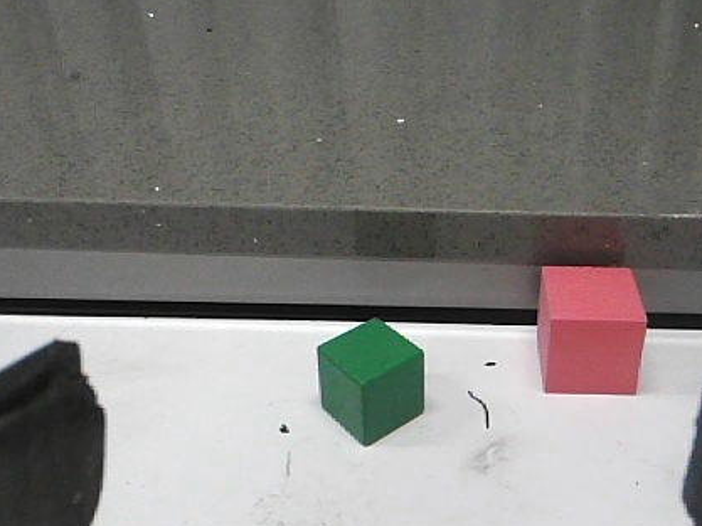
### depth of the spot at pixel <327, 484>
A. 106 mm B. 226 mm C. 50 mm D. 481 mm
D. 481 mm

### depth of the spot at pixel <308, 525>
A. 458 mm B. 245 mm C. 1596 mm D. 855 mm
A. 458 mm

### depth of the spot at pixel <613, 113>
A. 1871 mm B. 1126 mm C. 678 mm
C. 678 mm

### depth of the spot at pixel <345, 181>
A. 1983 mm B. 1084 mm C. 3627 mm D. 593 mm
D. 593 mm

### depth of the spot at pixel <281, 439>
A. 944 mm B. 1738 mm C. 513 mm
C. 513 mm

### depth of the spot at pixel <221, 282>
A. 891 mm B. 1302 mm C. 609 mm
C. 609 mm

